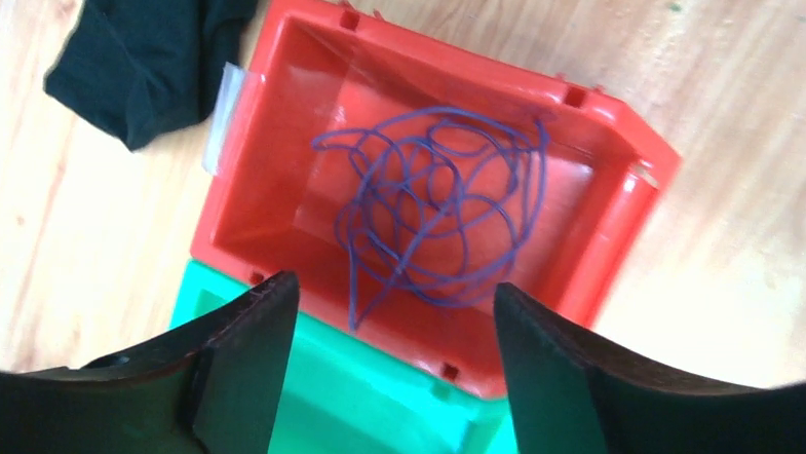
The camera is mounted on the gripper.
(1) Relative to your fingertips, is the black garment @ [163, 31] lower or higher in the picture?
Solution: higher
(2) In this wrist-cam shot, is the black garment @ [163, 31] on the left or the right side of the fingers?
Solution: left
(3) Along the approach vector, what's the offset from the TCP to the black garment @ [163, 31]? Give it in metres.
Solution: 0.123 m
